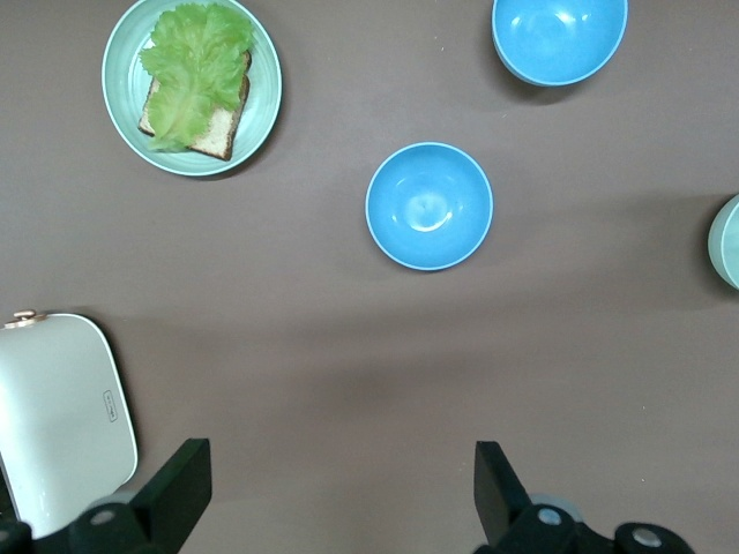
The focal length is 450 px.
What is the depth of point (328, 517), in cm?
58.3
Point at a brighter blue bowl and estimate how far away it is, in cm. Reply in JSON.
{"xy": [430, 193], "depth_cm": 50.9}
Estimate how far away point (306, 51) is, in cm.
50.3
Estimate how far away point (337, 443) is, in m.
0.568
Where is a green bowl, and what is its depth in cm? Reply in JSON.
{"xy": [127, 81], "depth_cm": 50.4}
